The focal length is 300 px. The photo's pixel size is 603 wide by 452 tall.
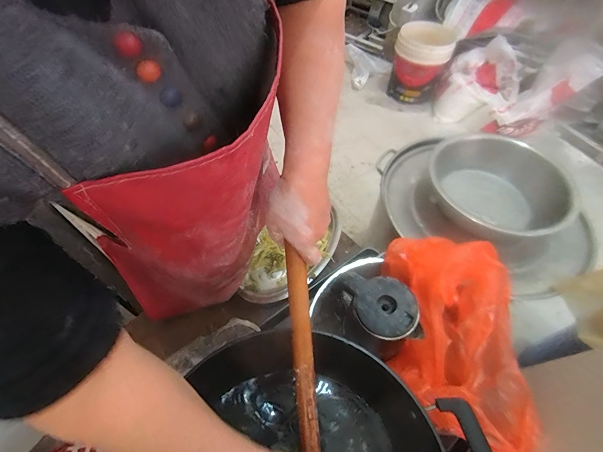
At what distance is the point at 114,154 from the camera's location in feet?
0.599

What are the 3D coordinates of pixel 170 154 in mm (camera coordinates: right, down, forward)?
(-95, -52, 220)

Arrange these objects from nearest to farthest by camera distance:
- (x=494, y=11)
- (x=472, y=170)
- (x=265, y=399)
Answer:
(x=265, y=399) < (x=472, y=170) < (x=494, y=11)

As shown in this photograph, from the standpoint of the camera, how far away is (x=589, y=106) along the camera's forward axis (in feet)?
5.019

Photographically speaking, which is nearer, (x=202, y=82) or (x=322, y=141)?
(x=202, y=82)

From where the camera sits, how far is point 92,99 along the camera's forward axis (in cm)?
15.9

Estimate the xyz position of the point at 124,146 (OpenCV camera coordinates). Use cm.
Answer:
(-10.8, -4.9, 18.5)

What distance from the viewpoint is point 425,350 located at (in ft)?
1.714

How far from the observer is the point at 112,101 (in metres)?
0.169

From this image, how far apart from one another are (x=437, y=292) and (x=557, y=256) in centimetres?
42.7

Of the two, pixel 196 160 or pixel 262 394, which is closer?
pixel 196 160

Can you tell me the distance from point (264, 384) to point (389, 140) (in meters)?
1.386

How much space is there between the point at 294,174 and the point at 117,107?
6.69 inches

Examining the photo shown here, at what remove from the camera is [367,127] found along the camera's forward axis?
1625 millimetres

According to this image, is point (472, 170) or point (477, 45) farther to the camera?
point (477, 45)

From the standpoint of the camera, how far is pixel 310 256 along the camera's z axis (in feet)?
1.185

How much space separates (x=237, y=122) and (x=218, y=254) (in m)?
0.160

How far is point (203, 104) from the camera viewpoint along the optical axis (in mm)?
227

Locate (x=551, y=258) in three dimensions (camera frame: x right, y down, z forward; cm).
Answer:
(57.2, 7.4, 69.6)

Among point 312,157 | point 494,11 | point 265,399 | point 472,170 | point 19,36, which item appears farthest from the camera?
point 494,11

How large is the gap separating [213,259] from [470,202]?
761 mm

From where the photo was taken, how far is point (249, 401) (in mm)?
477

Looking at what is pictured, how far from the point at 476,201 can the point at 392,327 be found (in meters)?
0.544
